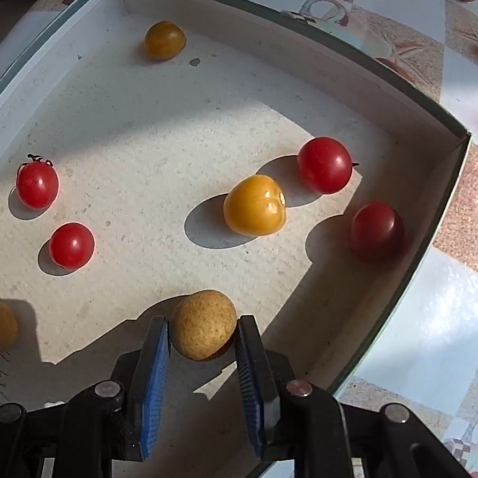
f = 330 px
Relative to the brown round fruit located at (204, 319), the red tomato located at (326, 164) is, in the camera's directions, 1.8 inches to the right, 2.2 inches up and 0.2 inches forward.
For the brown round fruit located at (204, 319) to end up where the yellow tomato located at (255, 205) is, the camera-frame move is 0.7 inches to the right, 1.5 inches up and 0.1 inches forward.
